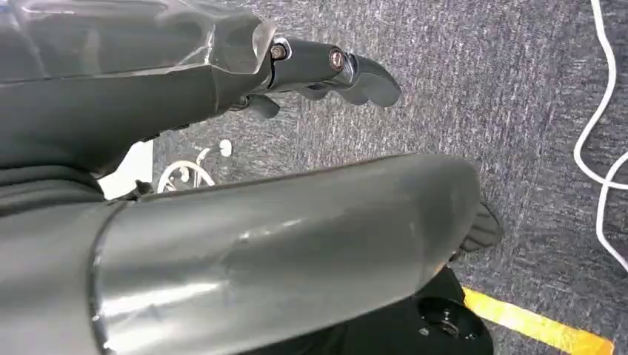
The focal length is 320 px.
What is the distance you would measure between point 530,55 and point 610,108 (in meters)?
0.14

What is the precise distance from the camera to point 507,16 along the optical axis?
528 millimetres

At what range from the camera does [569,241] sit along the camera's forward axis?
52.0 cm

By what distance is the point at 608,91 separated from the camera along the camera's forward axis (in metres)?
0.46

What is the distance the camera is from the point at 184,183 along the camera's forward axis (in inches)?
40.85

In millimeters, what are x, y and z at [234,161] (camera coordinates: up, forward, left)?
(52, 942, 251)

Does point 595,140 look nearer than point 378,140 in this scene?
Yes

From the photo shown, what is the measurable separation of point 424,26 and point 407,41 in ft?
0.13

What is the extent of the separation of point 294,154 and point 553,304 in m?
0.61

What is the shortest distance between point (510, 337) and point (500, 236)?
19.5 centimetres

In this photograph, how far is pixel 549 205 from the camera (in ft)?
1.73

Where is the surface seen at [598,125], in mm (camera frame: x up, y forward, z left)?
(83, 480, -429)

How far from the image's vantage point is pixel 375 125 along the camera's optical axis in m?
0.69

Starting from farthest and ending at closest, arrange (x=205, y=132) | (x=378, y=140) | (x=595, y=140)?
1. (x=205, y=132)
2. (x=378, y=140)
3. (x=595, y=140)

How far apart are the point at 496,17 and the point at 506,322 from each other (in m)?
0.55

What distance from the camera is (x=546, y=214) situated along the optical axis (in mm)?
532

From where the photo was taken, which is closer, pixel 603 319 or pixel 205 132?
pixel 603 319

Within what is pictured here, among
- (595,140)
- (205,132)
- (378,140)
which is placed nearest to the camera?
(595,140)

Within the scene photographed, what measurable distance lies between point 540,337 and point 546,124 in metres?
0.38

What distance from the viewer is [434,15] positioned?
59.2cm

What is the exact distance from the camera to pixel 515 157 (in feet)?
1.79

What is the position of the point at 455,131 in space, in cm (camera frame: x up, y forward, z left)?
(9.1, 59.7, -25.6)

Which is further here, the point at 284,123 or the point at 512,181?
the point at 284,123
